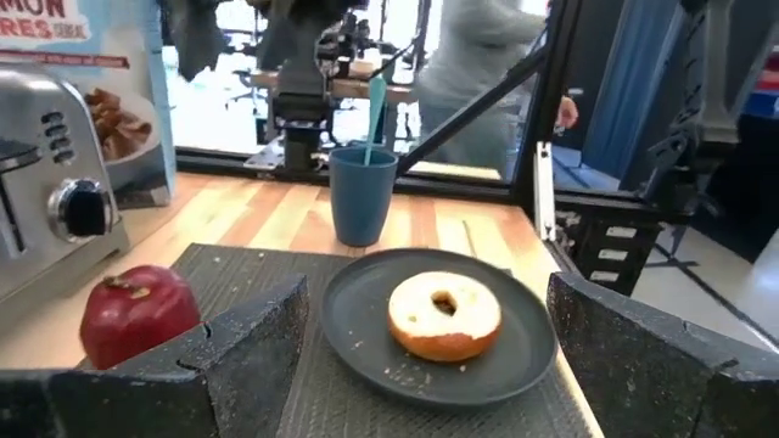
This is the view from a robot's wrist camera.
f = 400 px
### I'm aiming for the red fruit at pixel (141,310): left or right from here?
Left, that's it.

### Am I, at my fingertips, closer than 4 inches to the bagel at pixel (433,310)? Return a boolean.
false

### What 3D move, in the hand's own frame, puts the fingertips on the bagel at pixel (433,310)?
Move the gripper 2.2 centimeters right, 12.3 centimeters down and 18.3 centimeters forward.

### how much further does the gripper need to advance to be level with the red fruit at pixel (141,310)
Looks like 9.7 centimeters.

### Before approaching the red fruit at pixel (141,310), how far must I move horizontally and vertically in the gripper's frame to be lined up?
Shift 15.5 centimeters left and 6.9 centimeters down.

